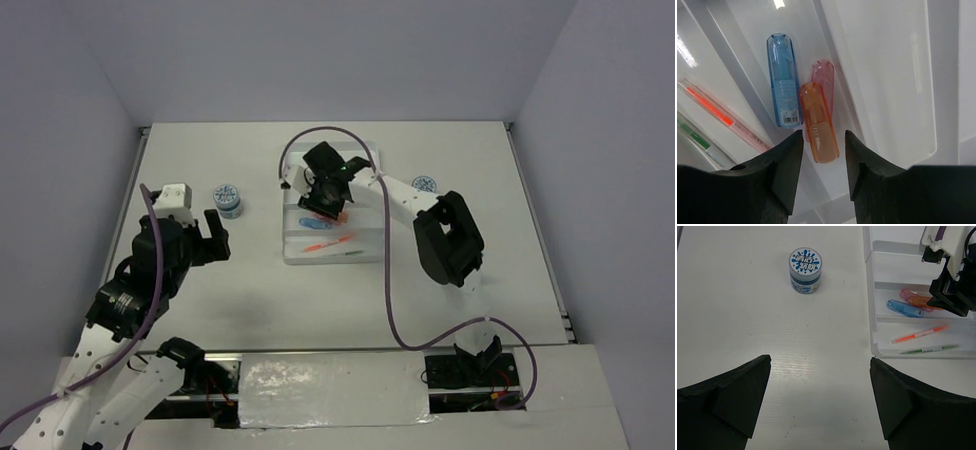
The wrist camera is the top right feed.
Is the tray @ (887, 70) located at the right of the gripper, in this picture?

yes

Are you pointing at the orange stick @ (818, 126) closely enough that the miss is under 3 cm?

yes

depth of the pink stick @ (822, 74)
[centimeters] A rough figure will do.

Estimated at 16 cm.

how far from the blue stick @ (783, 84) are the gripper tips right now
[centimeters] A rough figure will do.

Estimated at 6 cm.

